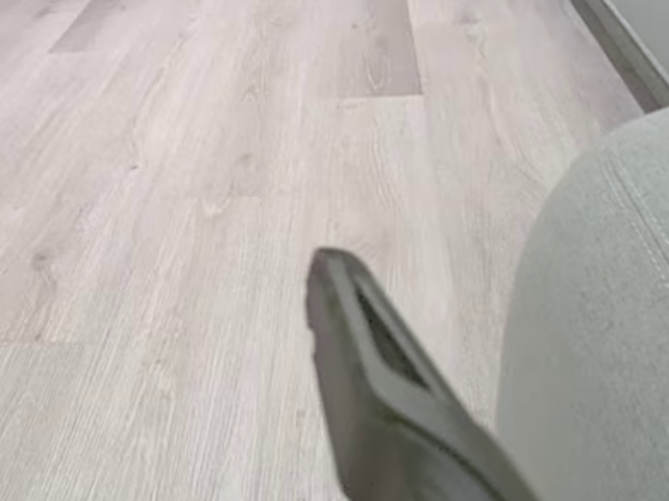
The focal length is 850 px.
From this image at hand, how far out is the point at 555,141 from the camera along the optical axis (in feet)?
4.129

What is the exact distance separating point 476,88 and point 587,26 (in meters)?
0.315

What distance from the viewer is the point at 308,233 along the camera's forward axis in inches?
43.09

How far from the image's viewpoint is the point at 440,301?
978 millimetres

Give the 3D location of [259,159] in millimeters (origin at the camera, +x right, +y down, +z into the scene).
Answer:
(-108, -131, 1260)

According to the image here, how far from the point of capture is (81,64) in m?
1.625

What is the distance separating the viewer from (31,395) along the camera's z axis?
86.0cm

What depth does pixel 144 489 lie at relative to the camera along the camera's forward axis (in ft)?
2.514

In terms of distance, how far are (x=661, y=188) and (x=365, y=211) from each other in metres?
0.655

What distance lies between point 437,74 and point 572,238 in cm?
99.7

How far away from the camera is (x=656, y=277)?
446 millimetres

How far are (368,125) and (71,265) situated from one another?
522 mm

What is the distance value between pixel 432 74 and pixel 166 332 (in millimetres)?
748

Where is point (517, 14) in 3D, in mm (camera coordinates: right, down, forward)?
(336, -443, 1676)

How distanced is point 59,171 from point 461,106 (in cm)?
62.5

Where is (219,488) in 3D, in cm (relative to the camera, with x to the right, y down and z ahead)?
(-10.1, 20.6, 77.2)

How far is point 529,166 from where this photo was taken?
120.5 cm

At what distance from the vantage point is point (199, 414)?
0.842 m
